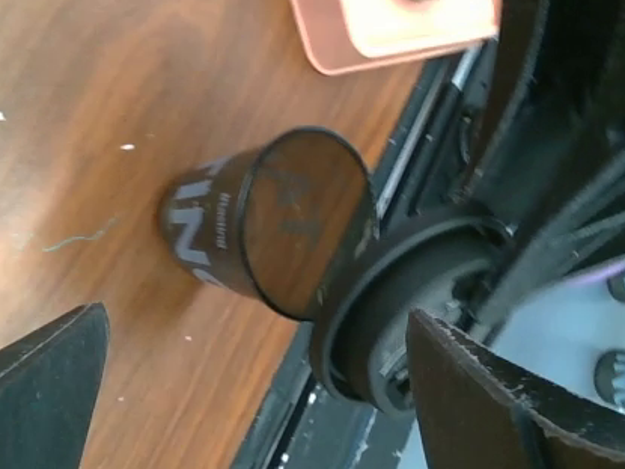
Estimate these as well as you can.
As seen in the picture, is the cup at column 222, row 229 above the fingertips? yes
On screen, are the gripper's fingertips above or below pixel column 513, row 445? above
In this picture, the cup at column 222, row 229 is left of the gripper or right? left
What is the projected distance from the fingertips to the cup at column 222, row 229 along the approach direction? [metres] 0.091 m
